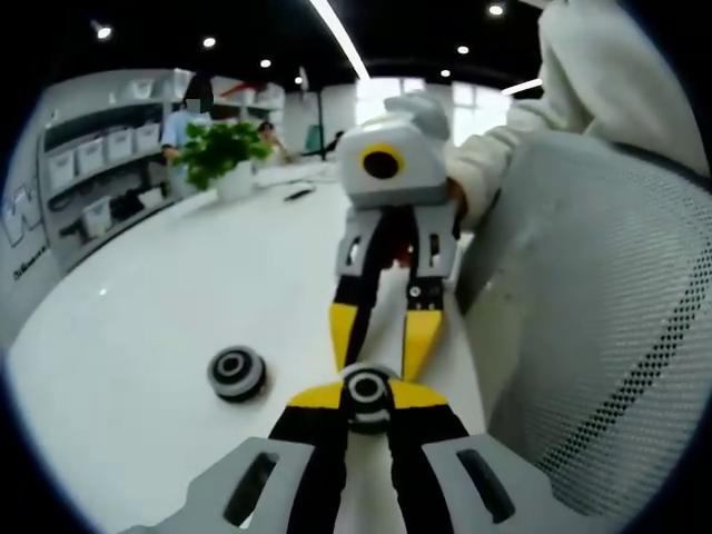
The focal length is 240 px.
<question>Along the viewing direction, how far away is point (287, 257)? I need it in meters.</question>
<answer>0.305 m</answer>
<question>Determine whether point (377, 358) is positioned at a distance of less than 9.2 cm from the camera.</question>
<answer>no</answer>
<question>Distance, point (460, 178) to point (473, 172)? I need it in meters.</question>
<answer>0.024 m</answer>
